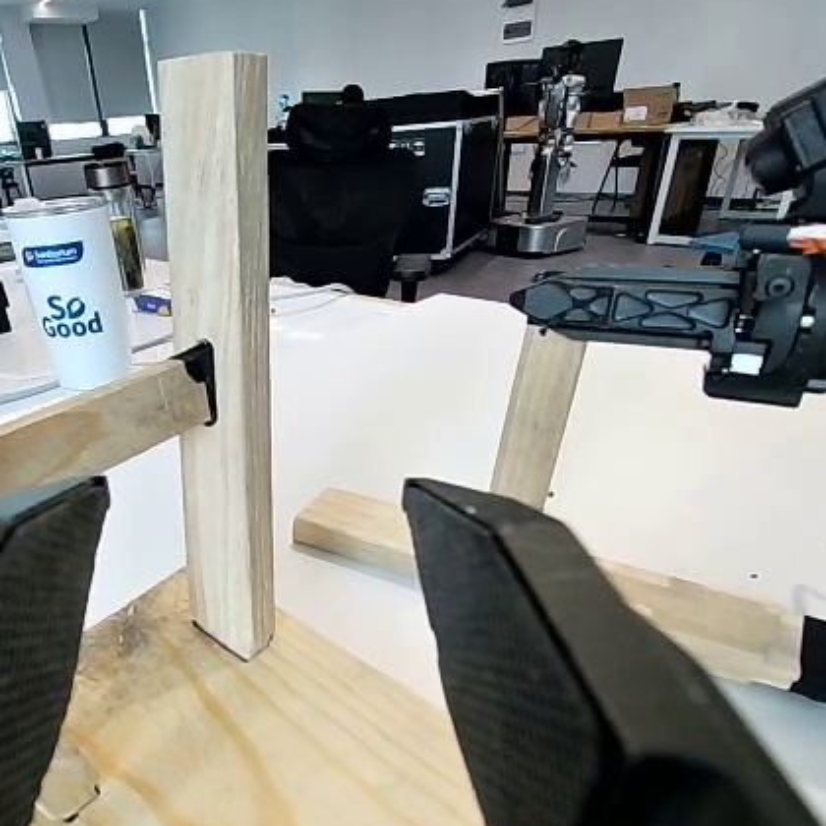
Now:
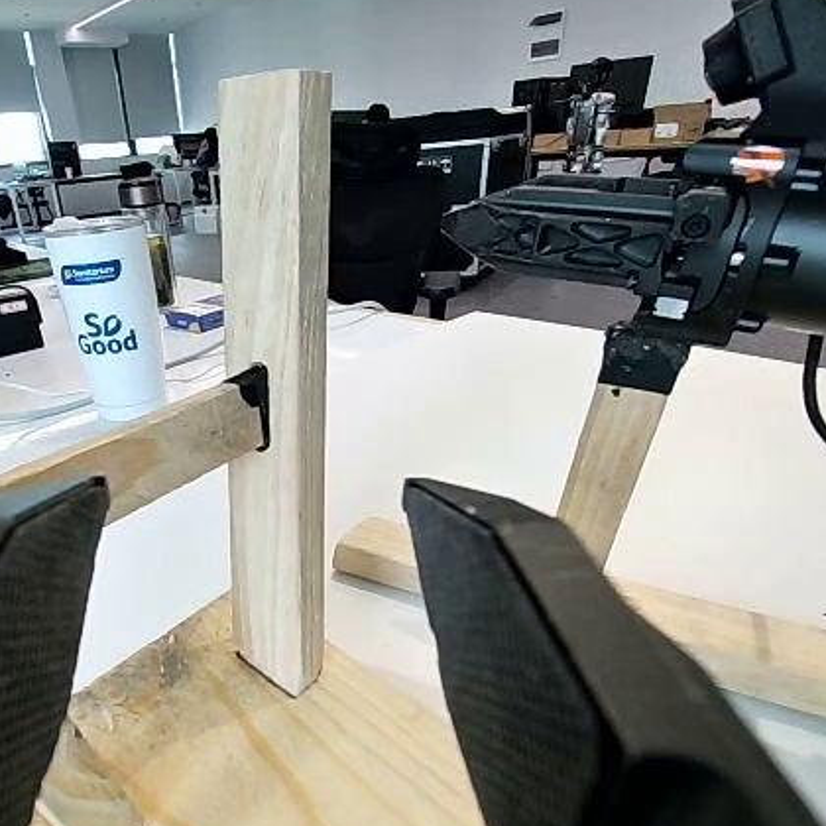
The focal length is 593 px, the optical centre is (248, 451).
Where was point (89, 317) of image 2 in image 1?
[52, 300]
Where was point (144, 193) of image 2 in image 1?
[110, 174]
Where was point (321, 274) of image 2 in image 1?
[262, 253]
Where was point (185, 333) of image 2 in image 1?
[155, 316]
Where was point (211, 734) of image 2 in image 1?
[166, 697]
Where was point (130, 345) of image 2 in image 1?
[95, 327]
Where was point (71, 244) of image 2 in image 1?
[33, 226]
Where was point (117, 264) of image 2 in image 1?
[79, 246]
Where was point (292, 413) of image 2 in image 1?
[237, 389]
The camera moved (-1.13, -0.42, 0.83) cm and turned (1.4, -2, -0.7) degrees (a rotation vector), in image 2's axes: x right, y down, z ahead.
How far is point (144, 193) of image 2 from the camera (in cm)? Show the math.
Match in image 1: (110, 174)
Lens distortion: small
Corrected for the turn = (110, 174) rotated by (-1.4, 2, 0.7) degrees = (136, 192)
Shift in x = 136 − 144 = -8 px, too small to triangulate
Depth by eye ≈ 84.1 cm
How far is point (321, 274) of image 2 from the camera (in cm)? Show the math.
Match in image 1: (262, 253)
Lens distortion: small
Corrected for the turn = (262, 253) rotated by (-1.4, 2, 0.7) degrees = (285, 269)
Shift in x = 285 − 321 = -36 px
Pixels from centre = 285 − 248 = 37 px
Depth = (focal length × move right − pixels from centre × move ahead) ÷ shift = (593 × (-1.13) − 37 × 0.83) ÷ (-36) = (-670.09 − 30.71) ÷ (-36) = -700.8 ÷ (-36) = 19.5 cm
